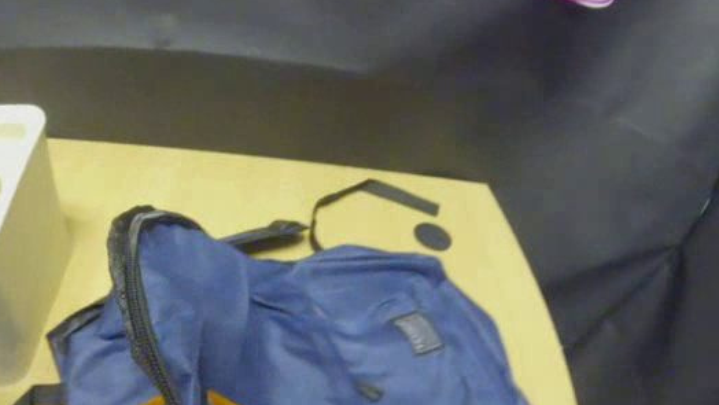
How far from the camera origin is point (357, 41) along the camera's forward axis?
585mm

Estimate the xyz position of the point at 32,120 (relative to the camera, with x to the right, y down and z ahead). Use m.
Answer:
(-0.306, -0.102, 0.350)

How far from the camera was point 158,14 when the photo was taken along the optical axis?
0.536m

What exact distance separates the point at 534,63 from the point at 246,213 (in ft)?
1.607

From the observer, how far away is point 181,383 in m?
0.123

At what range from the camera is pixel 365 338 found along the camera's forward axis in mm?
392

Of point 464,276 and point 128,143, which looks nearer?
point 464,276

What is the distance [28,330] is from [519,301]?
23.24 inches

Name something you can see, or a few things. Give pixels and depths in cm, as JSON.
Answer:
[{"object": "navy blue fabric schoolbag", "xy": [357, 365], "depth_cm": 37.0}]

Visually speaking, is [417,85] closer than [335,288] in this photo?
No

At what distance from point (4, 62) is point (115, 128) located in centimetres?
23.5

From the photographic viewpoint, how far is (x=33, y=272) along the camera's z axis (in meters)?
0.333

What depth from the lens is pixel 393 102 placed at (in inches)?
25.82

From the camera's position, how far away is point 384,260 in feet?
1.531

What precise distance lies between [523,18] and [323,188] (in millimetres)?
422

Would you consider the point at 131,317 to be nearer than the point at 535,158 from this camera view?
Yes

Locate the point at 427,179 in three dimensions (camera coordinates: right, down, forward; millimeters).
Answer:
(119, -46, 777)

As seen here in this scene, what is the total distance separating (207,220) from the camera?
0.576m
